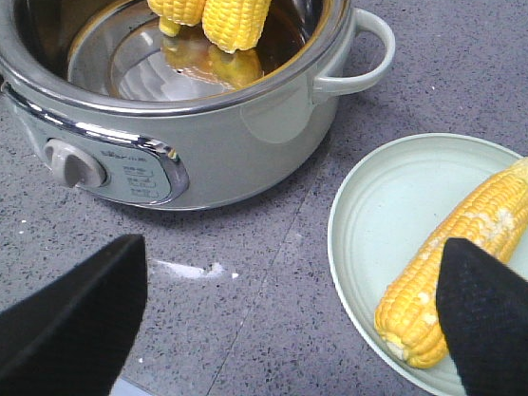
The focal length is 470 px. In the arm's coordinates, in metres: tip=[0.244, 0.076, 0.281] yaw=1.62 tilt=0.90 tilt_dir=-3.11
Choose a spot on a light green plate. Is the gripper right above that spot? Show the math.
Light green plate: at (397, 194)
Where the gripper would land: (284, 367)
Error right in the picture: about 0.087 m
Error up in the picture: about 0.127 m
Picture right, in the arm's axes = (cos(yaw), sin(yaw)) = (cos(1.62), sin(1.62)) = (-0.049, 0.999)
Picture up, in the arm's axes = (-sin(yaw), cos(yaw)) = (-0.999, -0.049)
Move = error right * picture right + error up * picture up = 0.087 * (-0.049, 0.999) + 0.127 * (-0.999, -0.049) = (-0.131, 0.081) m
Target = tip + move = (0.244, 0.076) + (-0.131, 0.081) = (0.113, 0.157) m
Distance to move = sqrt((-0.131)^2 + 0.081^2) = 0.154 m
Lined up (within 0.02 m)? 0.154 >= 0.02, so no
